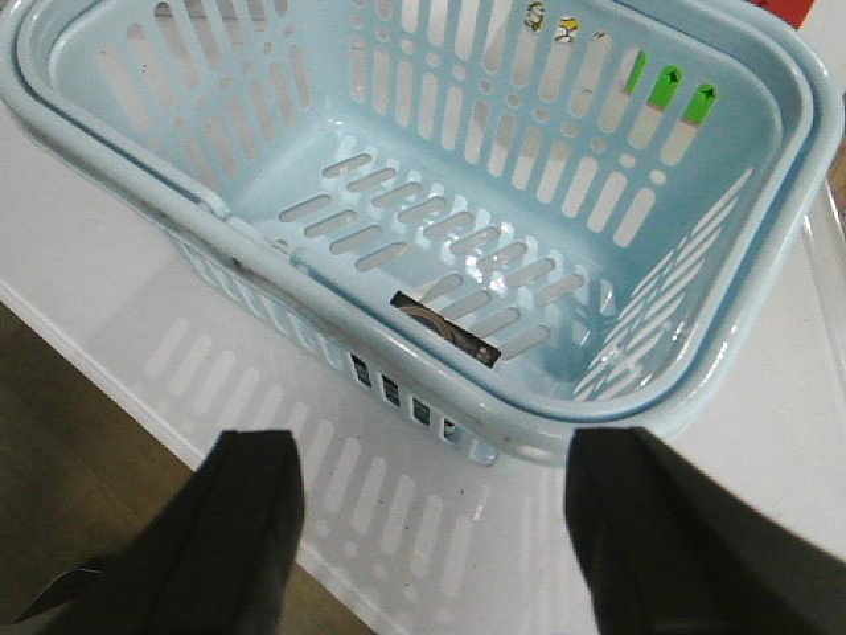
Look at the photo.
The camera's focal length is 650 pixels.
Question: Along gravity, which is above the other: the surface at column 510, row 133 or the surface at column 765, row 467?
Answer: The surface at column 510, row 133.

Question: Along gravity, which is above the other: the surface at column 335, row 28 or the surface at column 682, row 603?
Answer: The surface at column 682, row 603.

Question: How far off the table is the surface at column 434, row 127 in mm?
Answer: 41 mm.

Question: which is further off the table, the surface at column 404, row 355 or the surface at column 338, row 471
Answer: The surface at column 404, row 355.

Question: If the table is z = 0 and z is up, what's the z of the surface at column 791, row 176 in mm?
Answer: 184 mm.

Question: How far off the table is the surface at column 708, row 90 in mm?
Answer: 149 mm.

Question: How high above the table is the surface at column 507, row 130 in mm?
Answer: 70 mm.

